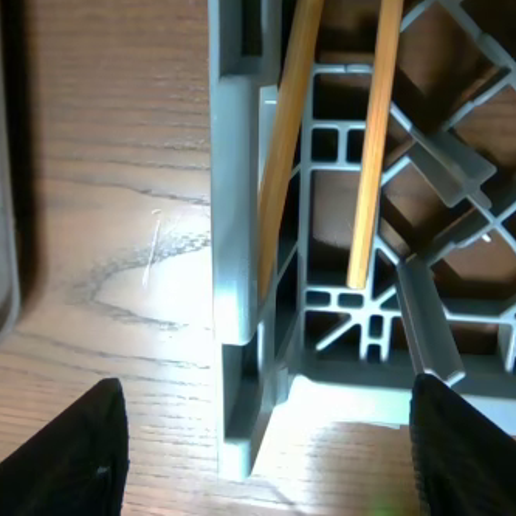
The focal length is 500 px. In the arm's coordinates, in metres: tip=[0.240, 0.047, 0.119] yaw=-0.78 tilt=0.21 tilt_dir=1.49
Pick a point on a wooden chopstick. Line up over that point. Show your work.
Wooden chopstick: at (391, 10)
Where the gripper would land: (312, 240)
Offset right in the image ≈ 0.026 m
Offset up in the image ≈ 0.088 m
Image right, in the arm's axes = (cos(yaw), sin(yaw)) = (cos(-0.78), sin(-0.78)) = (0.711, -0.703)
Image up, in the arm's axes = (-sin(yaw), cos(yaw)) = (0.703, 0.711)
Move = offset right × image right + offset up × image up = 0.026 × (0.711, -0.703) + 0.088 × (0.703, 0.711) = (0.080, 0.044) m
Target = tip + move = (0.240, 0.047) + (0.080, 0.044) = (0.320, 0.091) m
Distance to move = √(0.080² + 0.044²) = 0.091 m
Lined up to begin with (within 0.02 m)? 0.091 ≥ 0.02, so no
